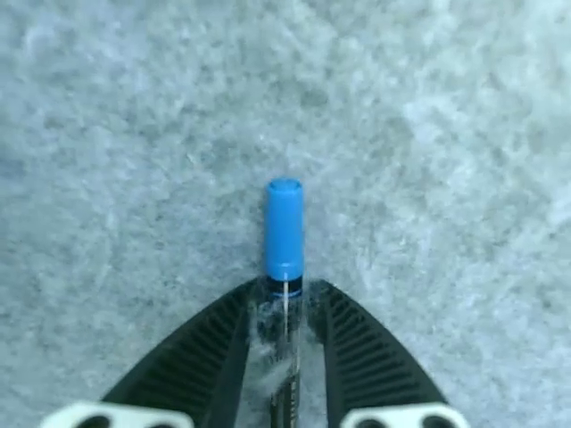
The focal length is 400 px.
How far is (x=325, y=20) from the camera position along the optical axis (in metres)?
0.085

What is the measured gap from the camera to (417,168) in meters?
0.100

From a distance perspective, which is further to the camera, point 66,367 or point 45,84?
point 66,367

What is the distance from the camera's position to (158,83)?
0.303ft

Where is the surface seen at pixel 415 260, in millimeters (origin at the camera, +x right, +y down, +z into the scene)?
(33, 13, 112)

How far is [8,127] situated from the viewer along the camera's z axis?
98mm

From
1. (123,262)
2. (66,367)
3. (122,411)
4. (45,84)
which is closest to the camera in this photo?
(122,411)

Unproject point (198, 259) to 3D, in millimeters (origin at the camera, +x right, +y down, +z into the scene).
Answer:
(-27, 13, 114)

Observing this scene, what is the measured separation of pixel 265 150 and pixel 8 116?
63 millimetres

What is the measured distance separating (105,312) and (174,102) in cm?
7.1

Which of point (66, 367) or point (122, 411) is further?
point (66, 367)

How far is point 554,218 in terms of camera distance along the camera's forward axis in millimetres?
105

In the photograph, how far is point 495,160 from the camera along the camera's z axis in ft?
0.322

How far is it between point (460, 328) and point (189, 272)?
8.3 centimetres

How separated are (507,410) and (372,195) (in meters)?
0.096

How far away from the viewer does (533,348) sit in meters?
0.125

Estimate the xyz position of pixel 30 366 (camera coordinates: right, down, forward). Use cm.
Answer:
(-9.0, 5.2, 13.7)

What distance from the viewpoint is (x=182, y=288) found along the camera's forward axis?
11.9 centimetres

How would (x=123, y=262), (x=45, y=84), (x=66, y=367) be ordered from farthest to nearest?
(x=66, y=367), (x=123, y=262), (x=45, y=84)

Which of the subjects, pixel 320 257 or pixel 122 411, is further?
pixel 320 257

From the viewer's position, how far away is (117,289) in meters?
0.120
